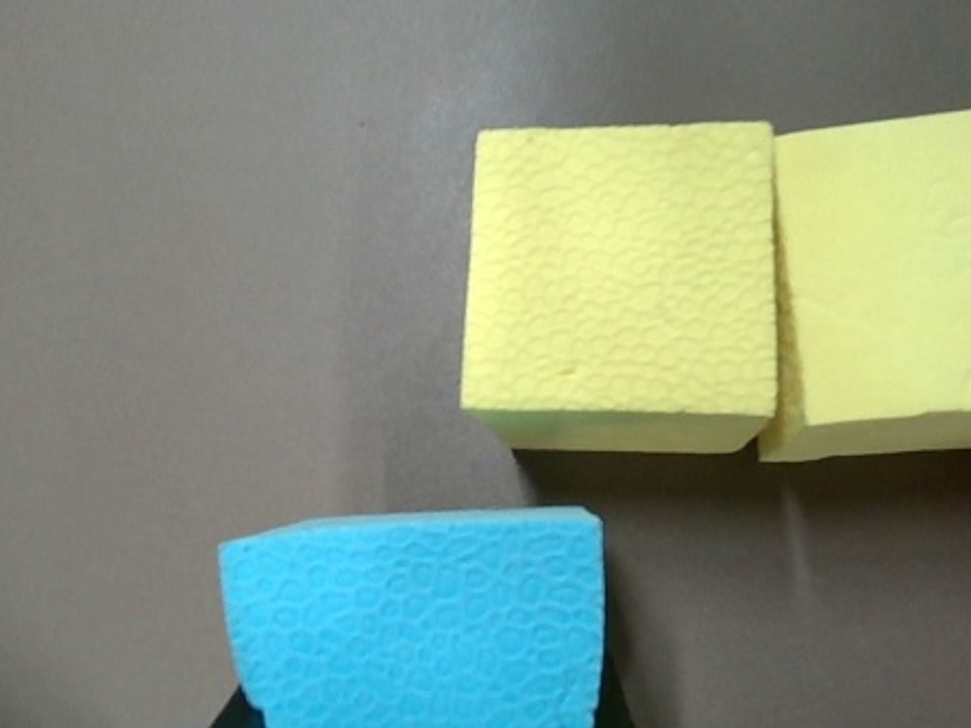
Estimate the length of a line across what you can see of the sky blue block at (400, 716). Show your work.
True span ≈ 5.0 cm
Opposite edges: (265, 723), (596, 707)
Span in pixels = √((596 − 265)² + (723 − 707)²) = 331 px
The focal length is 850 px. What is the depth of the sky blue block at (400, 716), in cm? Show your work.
Depth = focal length × true span ÷ span in pixels = 850 × 5.0 ÷ 331 = 12.8 cm
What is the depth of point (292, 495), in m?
0.231
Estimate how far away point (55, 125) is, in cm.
26.9
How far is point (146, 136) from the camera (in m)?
0.263
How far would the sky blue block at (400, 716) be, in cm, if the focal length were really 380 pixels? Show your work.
Depth = focal length × true span ÷ span in pixels = 380 × 5.0 ÷ 331 = 5.7 cm
